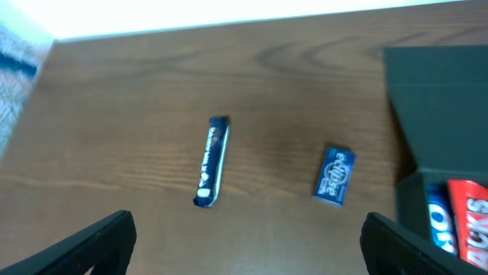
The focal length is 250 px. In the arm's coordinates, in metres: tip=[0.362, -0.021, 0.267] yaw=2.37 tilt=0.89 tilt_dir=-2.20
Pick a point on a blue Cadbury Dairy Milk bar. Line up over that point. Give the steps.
Blue Cadbury Dairy Milk bar: pixel (216, 146)
Where the gripper would land: (278, 241)
Offset right in the picture ≈ -0.090 m
Offset up in the picture ≈ 0.138 m
Picture right, in the arm's axes = (cos(yaw), sin(yaw)) = (cos(2.37), sin(2.37)) = (-0.717, 0.697)
Picture up, in the arm's axes = (-sin(yaw), cos(yaw)) = (-0.697, -0.717)
Move = offset right × picture right + offset up × picture up = -0.090 × (-0.717, 0.697) + 0.138 × (-0.697, -0.717) = (-0.032, -0.162) m
Target = tip + move = (0.362, -0.021) + (-0.032, -0.162) = (0.330, -0.183) m
Distance to move = √((-0.032)² + (-0.162)²) = 0.165 m
Already lined up (within 0.02 m)? 0.165 ≥ 0.02, so no
